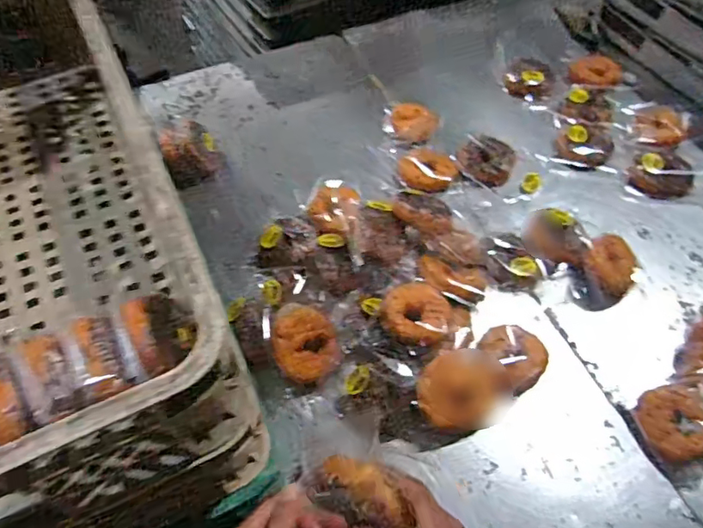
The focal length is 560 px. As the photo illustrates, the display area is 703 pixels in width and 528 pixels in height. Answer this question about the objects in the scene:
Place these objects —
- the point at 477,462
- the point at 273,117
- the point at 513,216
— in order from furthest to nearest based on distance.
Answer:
the point at 273,117, the point at 513,216, the point at 477,462

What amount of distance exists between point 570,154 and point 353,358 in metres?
0.561

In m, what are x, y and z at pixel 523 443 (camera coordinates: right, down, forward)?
(0.218, 0.227, 0.705)

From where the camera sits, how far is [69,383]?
0.407 meters

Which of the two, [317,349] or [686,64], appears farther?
[686,64]

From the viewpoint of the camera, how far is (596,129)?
3.291 feet

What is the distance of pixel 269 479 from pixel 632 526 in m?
0.432

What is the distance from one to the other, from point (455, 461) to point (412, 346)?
151 mm

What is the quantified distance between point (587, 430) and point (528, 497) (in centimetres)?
11.8

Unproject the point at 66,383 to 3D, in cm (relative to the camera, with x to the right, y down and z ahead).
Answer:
(-20.8, 8.7, 40.6)

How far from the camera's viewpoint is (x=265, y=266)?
2.737 feet

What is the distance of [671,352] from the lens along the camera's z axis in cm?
75.8

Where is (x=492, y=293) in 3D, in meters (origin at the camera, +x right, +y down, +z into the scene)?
(0.207, 0.044, 0.820)

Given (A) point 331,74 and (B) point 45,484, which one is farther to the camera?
(A) point 331,74

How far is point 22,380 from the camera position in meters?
0.402

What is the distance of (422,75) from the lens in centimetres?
129.6

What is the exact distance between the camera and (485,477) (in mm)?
691

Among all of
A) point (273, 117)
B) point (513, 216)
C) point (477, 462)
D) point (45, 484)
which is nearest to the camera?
point (45, 484)

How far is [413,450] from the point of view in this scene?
0.714 m

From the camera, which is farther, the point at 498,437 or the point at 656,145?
the point at 656,145

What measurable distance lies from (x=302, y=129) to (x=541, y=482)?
70.3cm

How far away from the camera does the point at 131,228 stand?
589mm

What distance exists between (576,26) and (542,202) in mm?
491
